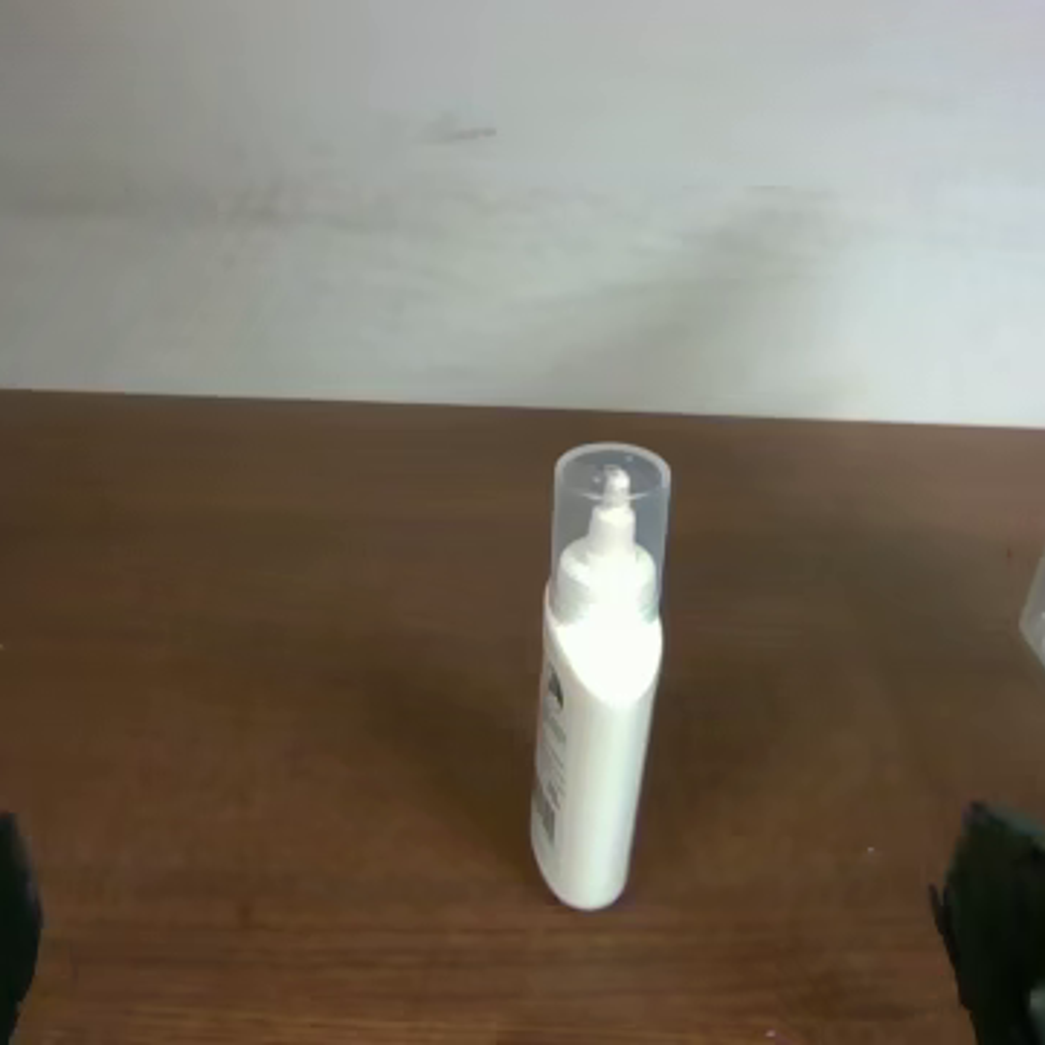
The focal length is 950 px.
Guess how far the bottle at x=602, y=634 is from the lens.
[A] 5.7 in
[B] 9.6 in
[C] 16.4 in
=> B
the bottle at x=602, y=634 how wide
[A] 2.0 in
[B] 1.1 in
=> B
